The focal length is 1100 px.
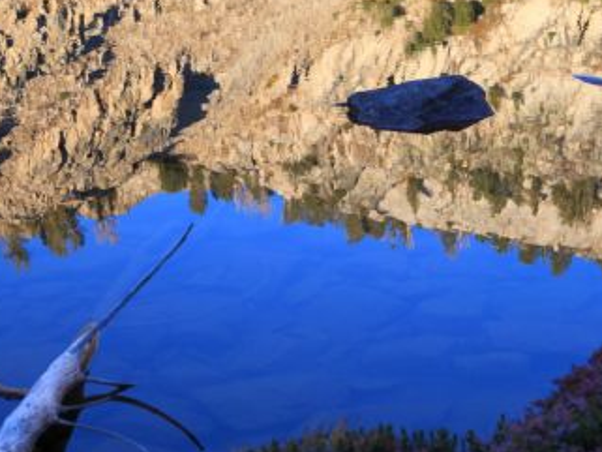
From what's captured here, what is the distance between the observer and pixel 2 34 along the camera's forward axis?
1295 inches

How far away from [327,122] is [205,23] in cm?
964

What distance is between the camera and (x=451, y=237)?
1836cm

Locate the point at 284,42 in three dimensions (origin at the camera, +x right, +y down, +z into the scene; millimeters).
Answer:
(-487, -5333, 31853)

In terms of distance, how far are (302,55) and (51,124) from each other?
849 centimetres

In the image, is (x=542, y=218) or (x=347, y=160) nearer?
(x=542, y=218)

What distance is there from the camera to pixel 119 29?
109 ft

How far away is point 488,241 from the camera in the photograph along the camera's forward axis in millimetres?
18253

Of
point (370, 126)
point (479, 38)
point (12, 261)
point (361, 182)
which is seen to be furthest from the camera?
point (479, 38)

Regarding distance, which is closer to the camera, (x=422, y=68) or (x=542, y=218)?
(x=542, y=218)

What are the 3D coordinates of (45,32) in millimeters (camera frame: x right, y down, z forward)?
(-7587, -5760, 33052)

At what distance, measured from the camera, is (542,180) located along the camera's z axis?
832 inches

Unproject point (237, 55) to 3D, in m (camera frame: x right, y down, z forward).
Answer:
(-1.78, -4.79, 30.85)

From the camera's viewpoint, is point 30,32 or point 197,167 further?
point 30,32

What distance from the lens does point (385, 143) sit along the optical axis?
24.0m

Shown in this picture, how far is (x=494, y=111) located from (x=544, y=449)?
1847 centimetres

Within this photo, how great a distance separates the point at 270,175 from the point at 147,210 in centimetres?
305

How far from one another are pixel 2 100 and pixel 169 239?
10.4 meters

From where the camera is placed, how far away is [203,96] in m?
27.9

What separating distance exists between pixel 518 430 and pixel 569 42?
24370 millimetres

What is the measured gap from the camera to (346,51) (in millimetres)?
31398

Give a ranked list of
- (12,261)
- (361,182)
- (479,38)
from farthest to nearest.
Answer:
(479,38)
(361,182)
(12,261)

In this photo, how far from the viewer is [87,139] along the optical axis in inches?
949
